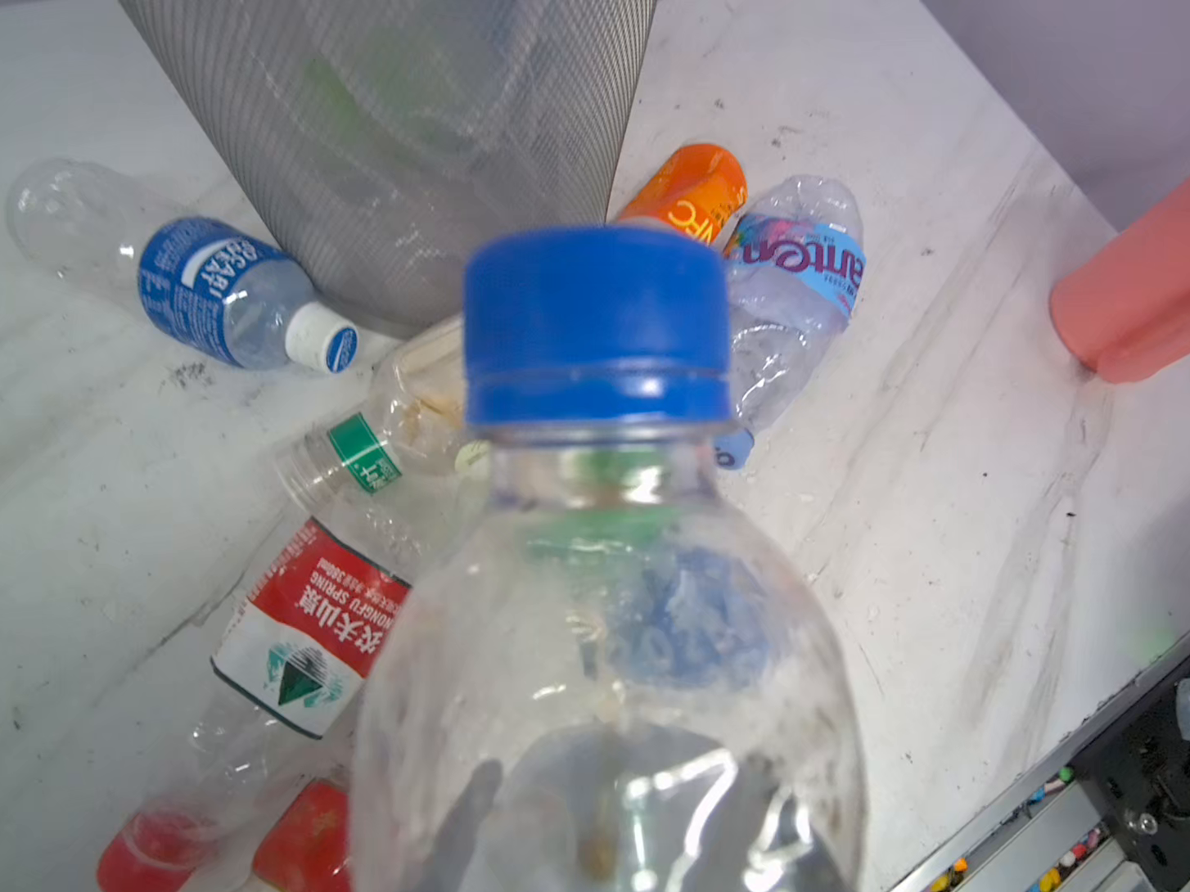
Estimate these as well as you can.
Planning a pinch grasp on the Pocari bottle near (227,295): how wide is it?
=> 6 cm
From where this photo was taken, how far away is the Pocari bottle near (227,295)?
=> 27 cm
